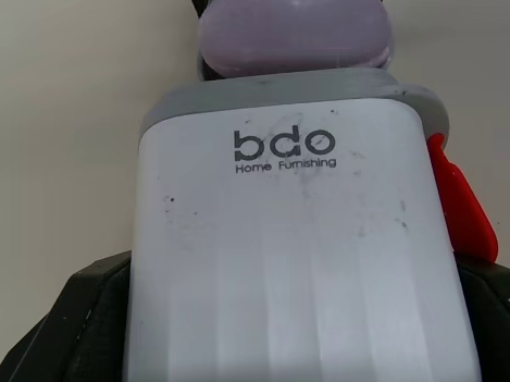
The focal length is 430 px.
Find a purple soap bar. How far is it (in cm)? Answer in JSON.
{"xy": [265, 25], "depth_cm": 9.8}
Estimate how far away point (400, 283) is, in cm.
6.8
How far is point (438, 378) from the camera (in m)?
0.064
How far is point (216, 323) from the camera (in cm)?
6.7
